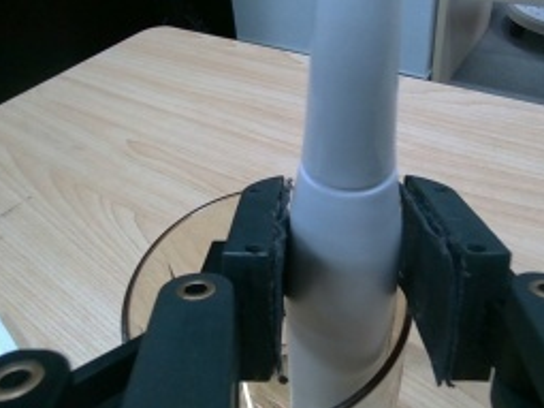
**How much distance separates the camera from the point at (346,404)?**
3.2 inches

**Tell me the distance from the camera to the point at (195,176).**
12.8 inches

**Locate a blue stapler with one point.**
I can't tell, because I don't see any blue stapler.

